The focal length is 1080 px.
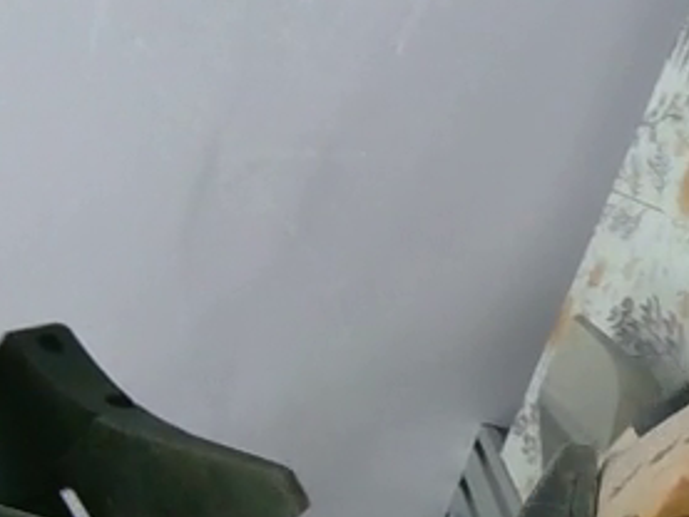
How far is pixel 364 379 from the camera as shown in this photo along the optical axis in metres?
0.75

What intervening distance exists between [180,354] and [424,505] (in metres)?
0.20

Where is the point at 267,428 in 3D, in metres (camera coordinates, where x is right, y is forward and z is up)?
(-0.049, 0.756, -0.116)

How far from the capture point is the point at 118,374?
0.74 metres

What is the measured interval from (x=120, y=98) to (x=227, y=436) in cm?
22.9

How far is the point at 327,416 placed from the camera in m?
0.76

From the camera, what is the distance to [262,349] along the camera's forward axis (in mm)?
739

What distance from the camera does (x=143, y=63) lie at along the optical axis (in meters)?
0.69

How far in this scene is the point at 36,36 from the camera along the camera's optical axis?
68.2 centimetres

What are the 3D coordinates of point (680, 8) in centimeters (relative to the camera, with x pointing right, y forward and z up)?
(21.6, 68.3, 16.4)

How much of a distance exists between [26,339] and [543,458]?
1.162 feet

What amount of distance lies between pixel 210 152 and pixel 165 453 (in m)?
0.41

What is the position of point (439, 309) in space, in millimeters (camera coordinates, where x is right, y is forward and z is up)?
(65, 736, -35)

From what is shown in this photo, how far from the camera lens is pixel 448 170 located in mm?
710

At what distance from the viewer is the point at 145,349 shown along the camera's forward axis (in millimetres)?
736

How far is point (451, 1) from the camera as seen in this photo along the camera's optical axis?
2.232ft

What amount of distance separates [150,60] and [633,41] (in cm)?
29.6

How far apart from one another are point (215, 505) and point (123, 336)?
0.45 metres
